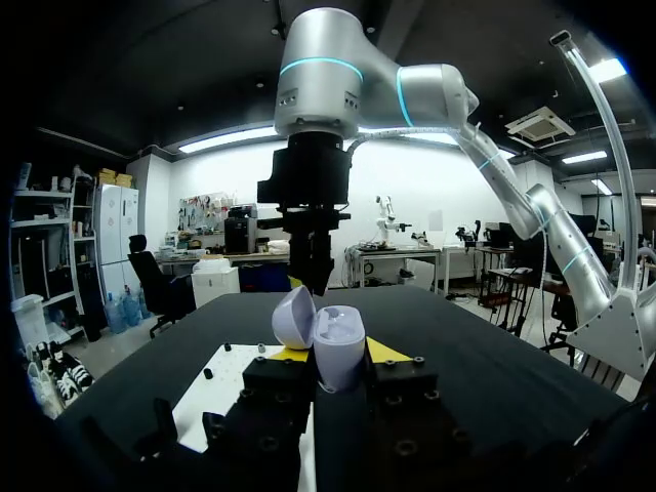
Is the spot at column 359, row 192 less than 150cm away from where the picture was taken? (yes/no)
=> no
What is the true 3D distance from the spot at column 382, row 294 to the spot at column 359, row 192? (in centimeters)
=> Estimated: 264.2cm.
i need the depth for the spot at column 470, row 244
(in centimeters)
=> Around 264.9cm.
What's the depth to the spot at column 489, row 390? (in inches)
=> Looks like 7.1in.
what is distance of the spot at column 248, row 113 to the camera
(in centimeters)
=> 241.4cm.
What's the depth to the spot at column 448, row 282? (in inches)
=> 126.1in from the camera.
